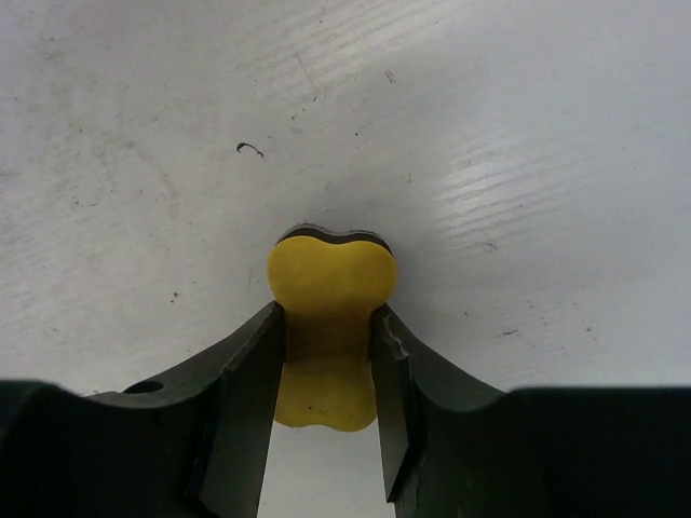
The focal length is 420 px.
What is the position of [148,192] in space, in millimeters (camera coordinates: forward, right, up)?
(155, -73, 27)

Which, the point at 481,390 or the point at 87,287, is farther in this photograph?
the point at 87,287

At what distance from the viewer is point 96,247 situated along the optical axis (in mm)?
166

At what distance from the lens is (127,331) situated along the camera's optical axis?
0.593 feet

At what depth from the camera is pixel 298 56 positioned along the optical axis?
0.434 ft

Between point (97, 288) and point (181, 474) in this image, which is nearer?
point (181, 474)

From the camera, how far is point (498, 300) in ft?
0.518

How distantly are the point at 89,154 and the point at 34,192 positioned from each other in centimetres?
3.0

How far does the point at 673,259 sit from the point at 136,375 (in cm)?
21.9

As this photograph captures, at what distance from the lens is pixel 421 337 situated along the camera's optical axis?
167 mm

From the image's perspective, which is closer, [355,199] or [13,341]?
[355,199]

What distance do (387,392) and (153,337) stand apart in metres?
0.124

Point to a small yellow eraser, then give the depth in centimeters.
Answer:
(330,275), 13.0 centimeters

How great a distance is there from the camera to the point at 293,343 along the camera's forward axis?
0.138 metres

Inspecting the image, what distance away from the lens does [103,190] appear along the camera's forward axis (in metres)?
0.156

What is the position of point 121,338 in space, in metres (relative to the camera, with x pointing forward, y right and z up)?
(0.183, -0.098, -0.032)

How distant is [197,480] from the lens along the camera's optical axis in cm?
6.6

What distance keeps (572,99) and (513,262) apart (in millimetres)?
56
